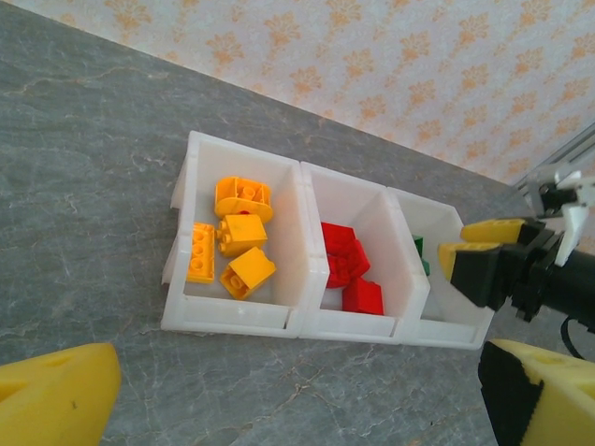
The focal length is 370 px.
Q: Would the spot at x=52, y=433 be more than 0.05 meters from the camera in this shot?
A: Yes
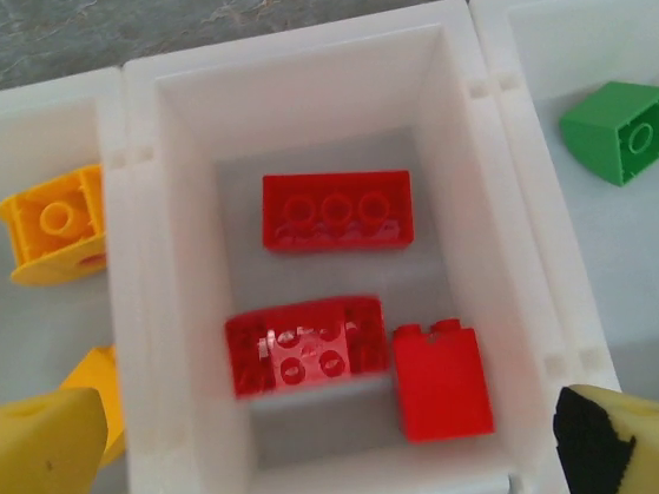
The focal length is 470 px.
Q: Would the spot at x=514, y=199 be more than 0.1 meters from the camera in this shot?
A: Yes
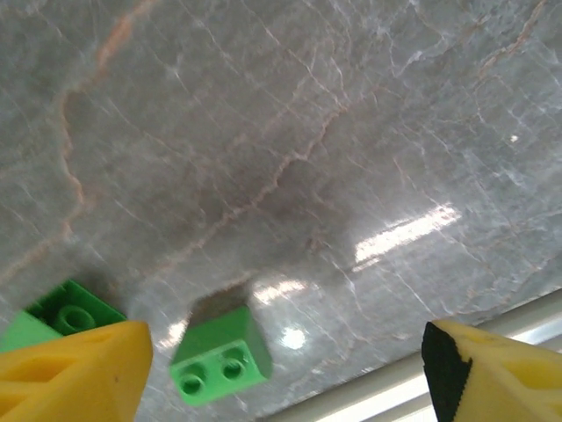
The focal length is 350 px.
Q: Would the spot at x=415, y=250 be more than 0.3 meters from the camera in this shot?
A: No
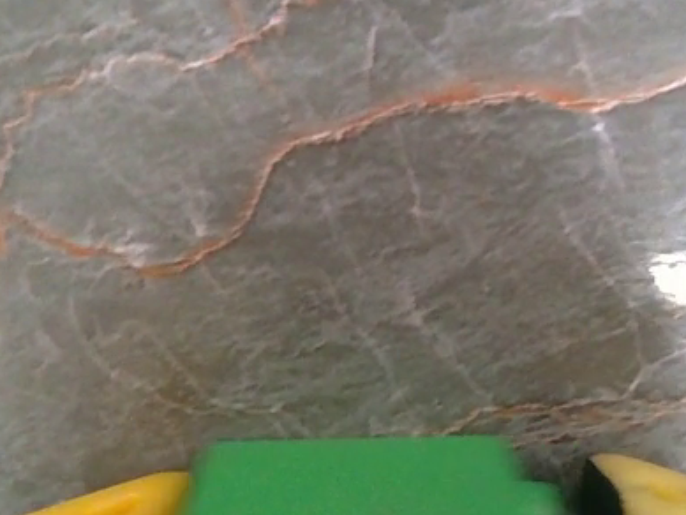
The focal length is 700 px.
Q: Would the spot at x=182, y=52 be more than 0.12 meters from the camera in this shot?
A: No
